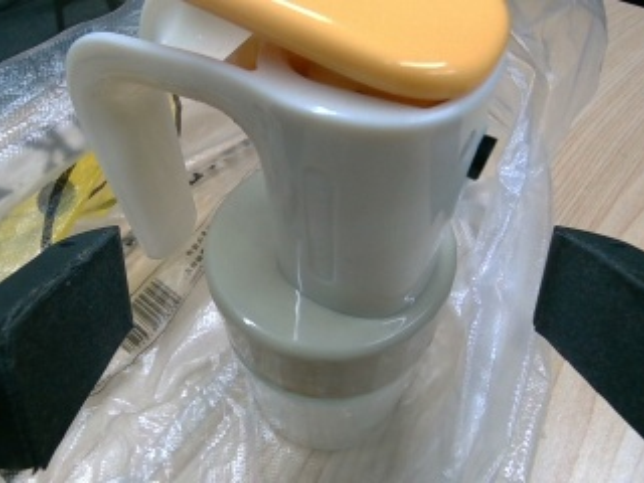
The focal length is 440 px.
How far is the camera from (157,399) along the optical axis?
18.1 cm

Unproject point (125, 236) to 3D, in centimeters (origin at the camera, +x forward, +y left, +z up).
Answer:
(22.7, 10.5, 0.3)

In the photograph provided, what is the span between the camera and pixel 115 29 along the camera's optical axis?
17.4 cm

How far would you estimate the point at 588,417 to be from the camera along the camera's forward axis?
180mm

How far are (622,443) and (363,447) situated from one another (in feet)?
0.328

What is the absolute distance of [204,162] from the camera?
256 millimetres

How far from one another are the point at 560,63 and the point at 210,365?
30.6 cm

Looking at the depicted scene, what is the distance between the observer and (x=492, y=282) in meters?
0.202

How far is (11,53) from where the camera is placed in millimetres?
1433

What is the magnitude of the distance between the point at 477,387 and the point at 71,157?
190mm

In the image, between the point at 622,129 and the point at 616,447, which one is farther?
the point at 622,129

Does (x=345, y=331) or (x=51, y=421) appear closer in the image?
(x=51, y=421)

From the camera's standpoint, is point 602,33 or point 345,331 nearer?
point 345,331

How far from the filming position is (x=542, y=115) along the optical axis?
28.2 centimetres

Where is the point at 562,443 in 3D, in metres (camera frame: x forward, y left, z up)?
(0.174, -0.093, -0.079)

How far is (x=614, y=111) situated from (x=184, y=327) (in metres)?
0.289

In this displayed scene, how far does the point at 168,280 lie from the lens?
8.42 inches

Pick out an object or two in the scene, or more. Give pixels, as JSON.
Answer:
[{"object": "white jug", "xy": [353, 202]}]
